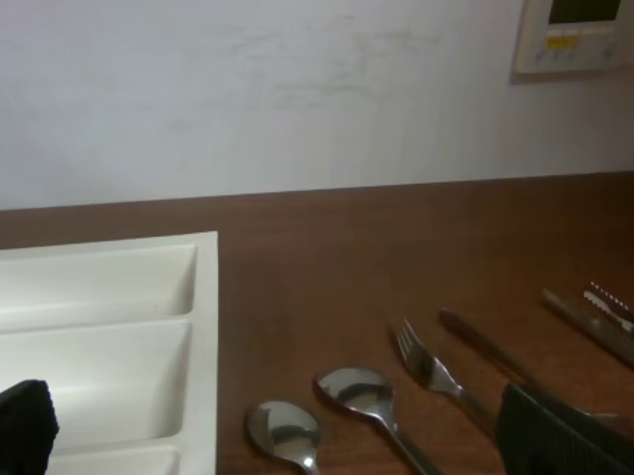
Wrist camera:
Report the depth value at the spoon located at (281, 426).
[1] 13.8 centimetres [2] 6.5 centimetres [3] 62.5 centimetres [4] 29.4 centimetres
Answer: 4
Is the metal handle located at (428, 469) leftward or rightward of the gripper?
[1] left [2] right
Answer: 2
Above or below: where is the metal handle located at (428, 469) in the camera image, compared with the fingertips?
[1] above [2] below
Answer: 2
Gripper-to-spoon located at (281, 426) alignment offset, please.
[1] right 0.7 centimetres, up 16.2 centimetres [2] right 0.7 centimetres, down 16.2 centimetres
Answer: 2
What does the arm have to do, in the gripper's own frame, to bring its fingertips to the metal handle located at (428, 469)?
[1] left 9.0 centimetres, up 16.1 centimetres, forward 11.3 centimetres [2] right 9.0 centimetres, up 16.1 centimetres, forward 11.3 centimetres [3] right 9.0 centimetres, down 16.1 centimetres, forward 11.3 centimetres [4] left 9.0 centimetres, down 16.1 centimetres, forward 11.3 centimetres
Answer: 3
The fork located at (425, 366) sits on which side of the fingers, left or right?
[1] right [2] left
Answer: 1
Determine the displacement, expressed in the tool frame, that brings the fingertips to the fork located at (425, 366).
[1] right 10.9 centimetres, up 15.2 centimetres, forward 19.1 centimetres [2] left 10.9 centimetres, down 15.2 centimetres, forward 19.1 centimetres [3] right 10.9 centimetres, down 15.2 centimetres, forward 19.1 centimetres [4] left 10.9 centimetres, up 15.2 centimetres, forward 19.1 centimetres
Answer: 3
